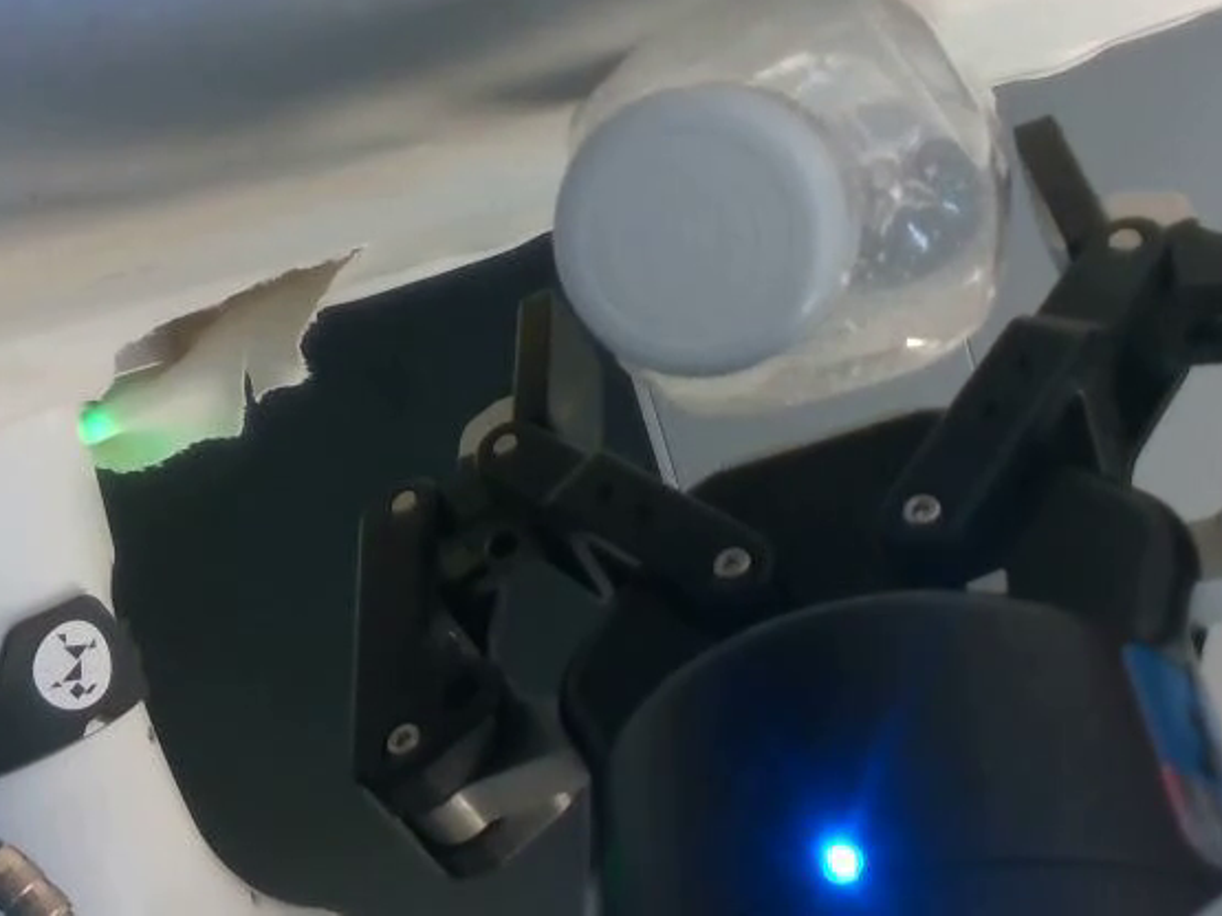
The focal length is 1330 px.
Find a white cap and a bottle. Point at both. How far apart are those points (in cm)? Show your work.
White cap: at (705, 243), depth ≈ 14.2 cm
Bottle: at (784, 199), depth ≈ 14.0 cm
Difference in the image plane ≈ 0.9 cm
Depth difference = 14.2 − 14.0 = 0.2 cm
Total distance = √(difference in the image plane² + depth difference²) = √(0.9² + 0.2²) = 0.9 cm
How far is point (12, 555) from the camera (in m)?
0.550
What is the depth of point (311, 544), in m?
1.161
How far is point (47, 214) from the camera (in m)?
0.201
